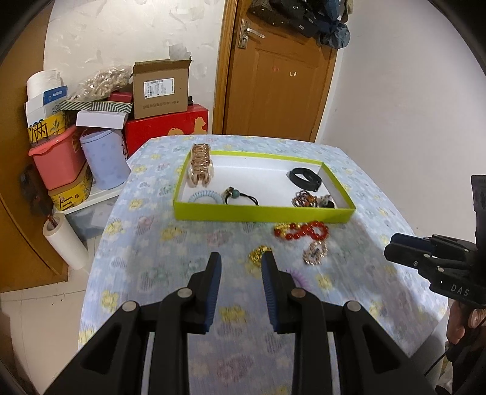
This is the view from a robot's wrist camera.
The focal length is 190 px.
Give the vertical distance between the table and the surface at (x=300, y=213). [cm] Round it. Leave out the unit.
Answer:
2
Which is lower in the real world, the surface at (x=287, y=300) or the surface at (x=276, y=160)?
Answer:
surface at (x=276, y=160)
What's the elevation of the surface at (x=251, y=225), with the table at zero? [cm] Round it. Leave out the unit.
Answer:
0
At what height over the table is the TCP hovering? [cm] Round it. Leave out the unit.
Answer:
8
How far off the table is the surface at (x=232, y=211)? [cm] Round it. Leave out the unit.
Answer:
2
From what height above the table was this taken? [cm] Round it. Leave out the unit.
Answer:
19
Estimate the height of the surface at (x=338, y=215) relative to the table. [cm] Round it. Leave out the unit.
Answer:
2
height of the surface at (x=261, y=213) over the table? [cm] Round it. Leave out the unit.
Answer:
2
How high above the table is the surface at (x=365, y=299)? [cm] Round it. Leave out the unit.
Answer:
0
